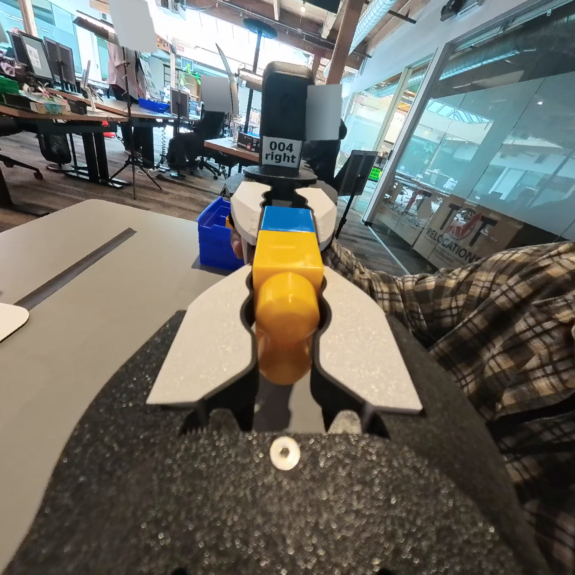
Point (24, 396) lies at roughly 25 centimetres from the camera.
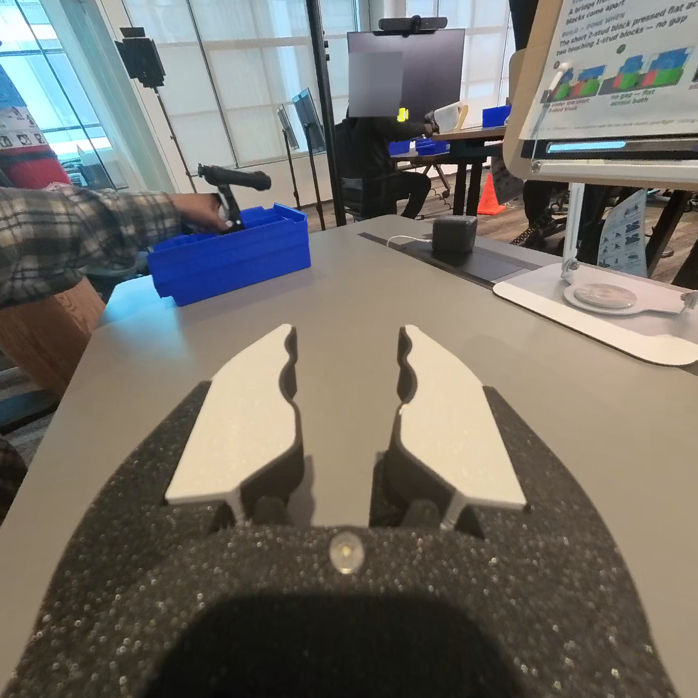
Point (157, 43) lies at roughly 356 centimetres from the camera.
